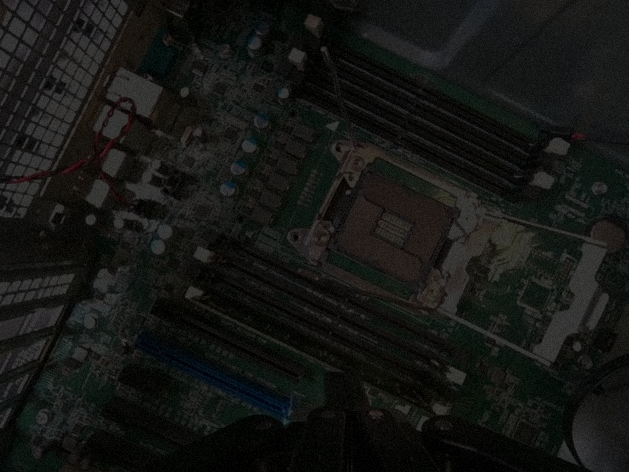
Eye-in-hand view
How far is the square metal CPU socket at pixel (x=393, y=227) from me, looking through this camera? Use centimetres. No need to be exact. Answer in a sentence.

The scene depth at the square metal CPU socket at pixel (x=393, y=227) is 22 cm.

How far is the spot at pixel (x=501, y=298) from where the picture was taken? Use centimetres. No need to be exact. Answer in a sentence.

Relative to the camera, the spot at pixel (x=501, y=298) sits at a depth of 22 cm.

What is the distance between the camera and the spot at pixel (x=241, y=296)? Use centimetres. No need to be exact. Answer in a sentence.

The camera sees the spot at pixel (x=241, y=296) at a depth of 22 cm.

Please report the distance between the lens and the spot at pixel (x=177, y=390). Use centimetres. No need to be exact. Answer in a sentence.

The camera is separated from the spot at pixel (x=177, y=390) by 22 cm.

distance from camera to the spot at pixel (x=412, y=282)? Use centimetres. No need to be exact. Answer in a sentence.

Measured from the camera, the spot at pixel (x=412, y=282) is 22 cm away.

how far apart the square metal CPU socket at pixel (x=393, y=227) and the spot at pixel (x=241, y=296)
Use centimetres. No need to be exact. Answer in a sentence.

The square metal CPU socket at pixel (x=393, y=227) and the spot at pixel (x=241, y=296) sit about 9 cm from each other.

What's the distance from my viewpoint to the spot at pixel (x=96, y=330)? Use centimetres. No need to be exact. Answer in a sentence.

The spot at pixel (x=96, y=330) is at a depth of 22 cm.

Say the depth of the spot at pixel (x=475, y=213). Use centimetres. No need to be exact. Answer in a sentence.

The range from the camera to the spot at pixel (x=475, y=213) is 22 cm.

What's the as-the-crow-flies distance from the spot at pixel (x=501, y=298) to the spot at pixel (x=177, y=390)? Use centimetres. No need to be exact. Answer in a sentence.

As the crow flies, the spot at pixel (x=501, y=298) to the spot at pixel (x=177, y=390) is 19 cm.

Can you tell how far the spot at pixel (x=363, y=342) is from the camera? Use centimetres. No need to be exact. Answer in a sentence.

The spot at pixel (x=363, y=342) lies at roughly 22 cm from the camera.

